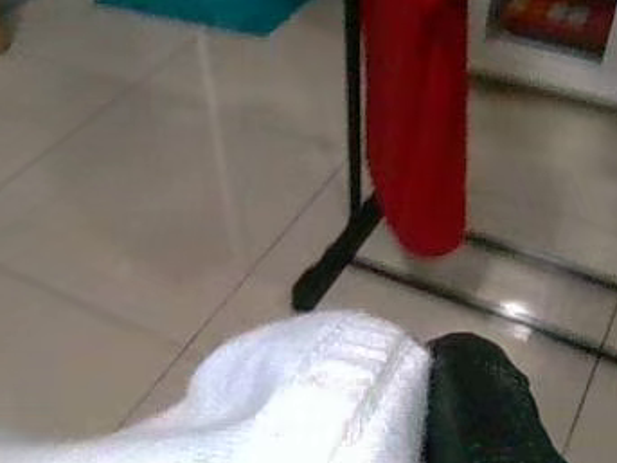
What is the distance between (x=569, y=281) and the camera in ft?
3.46

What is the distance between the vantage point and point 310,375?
78mm

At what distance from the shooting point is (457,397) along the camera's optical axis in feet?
0.24

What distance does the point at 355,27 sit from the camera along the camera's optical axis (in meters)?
0.92

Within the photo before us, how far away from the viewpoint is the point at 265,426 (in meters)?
0.07

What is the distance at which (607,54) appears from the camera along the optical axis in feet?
4.08

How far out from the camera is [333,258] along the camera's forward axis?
1073mm

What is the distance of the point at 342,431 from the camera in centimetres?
7.1

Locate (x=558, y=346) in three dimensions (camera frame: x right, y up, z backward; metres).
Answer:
(0.344, -0.158, -0.972)

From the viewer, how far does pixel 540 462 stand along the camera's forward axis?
64mm
